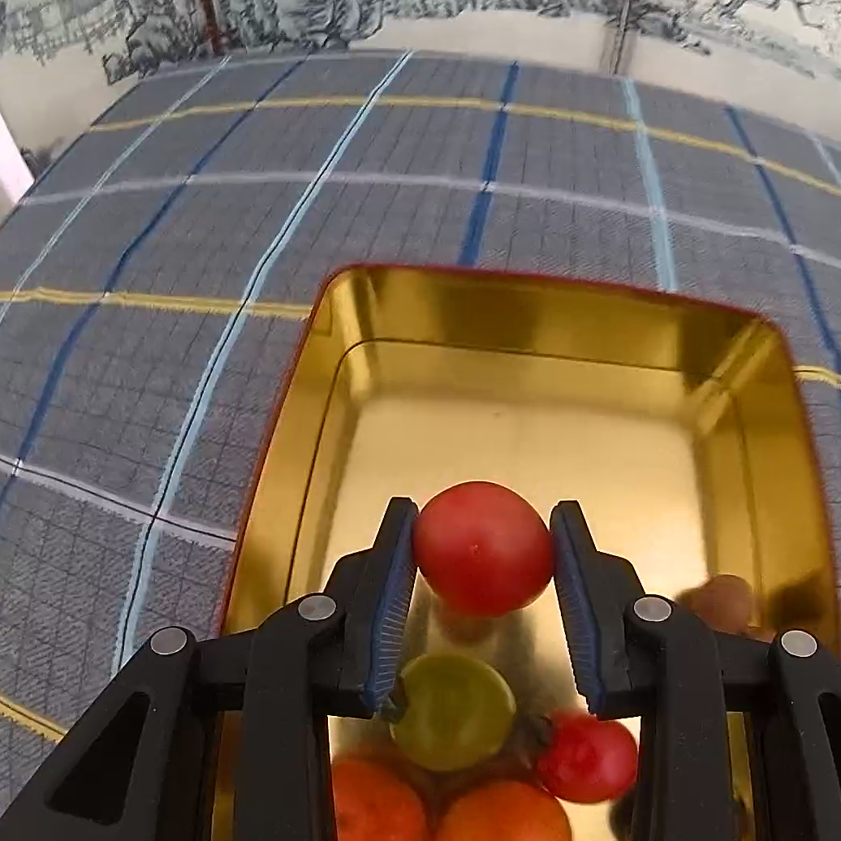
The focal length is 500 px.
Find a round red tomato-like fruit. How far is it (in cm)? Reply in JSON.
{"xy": [481, 545], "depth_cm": 9.8}
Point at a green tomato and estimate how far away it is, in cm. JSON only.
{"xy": [459, 714], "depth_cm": 11.3}
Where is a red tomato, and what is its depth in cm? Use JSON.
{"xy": [590, 762], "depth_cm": 11.0}
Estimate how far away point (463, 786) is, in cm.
12.4
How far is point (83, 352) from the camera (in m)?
0.20
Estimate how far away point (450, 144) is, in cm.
30.3
